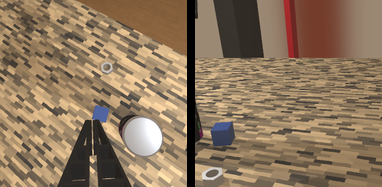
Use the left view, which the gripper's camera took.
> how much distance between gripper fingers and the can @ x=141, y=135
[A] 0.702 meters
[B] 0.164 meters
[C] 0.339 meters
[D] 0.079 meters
B
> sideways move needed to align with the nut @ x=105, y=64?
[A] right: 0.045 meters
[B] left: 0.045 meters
A
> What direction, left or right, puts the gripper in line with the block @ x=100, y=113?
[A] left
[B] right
B
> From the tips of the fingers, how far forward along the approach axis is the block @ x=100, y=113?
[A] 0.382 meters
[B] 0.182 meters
B
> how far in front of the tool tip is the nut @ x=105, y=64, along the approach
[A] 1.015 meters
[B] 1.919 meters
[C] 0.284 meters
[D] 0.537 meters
C
